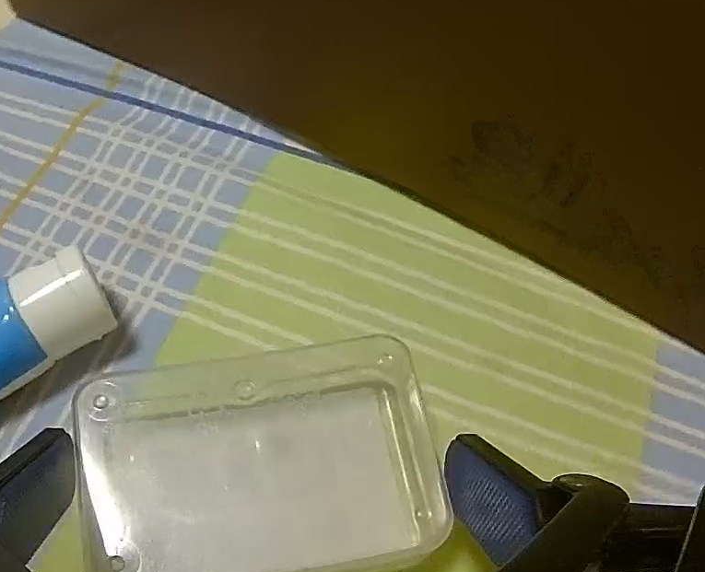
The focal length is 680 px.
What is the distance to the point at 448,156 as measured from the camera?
21.2cm

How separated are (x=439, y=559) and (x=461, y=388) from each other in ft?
0.191

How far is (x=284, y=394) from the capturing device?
16.3cm

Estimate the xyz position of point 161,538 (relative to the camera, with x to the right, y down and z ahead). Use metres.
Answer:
(-0.042, 0.057, 0.144)

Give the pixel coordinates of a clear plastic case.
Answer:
(258, 470)

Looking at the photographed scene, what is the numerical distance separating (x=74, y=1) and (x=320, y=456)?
0.205m

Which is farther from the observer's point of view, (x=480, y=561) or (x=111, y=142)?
(x=111, y=142)

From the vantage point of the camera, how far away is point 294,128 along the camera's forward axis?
9.51 inches

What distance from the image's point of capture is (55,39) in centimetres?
26.9

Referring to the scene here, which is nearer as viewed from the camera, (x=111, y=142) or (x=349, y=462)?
(x=349, y=462)

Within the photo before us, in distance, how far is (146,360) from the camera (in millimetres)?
197

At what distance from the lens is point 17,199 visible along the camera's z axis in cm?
22.4

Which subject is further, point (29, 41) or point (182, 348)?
point (29, 41)

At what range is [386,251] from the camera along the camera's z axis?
22.6 cm

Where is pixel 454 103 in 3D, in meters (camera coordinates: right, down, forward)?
(0.030, -0.052, 0.194)

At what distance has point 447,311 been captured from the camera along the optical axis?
216 millimetres

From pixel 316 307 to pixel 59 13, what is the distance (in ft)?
0.559

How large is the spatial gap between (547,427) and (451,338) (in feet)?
0.133
